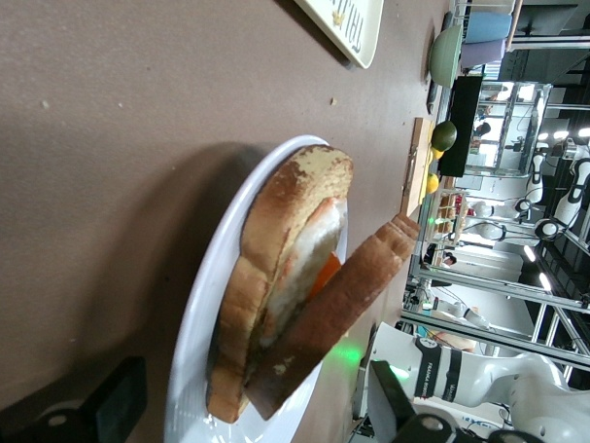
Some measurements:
Operator: After spinning the image a half circle, would the plate at (206, 432) lie right or left of centre?
a. left b. right
Robot: b
Operator: Measuring sideways from the plate at (206, 432), which edge of the frame, right or left, could a ruler reach only in the longest distance?
a. left b. right
Robot: b
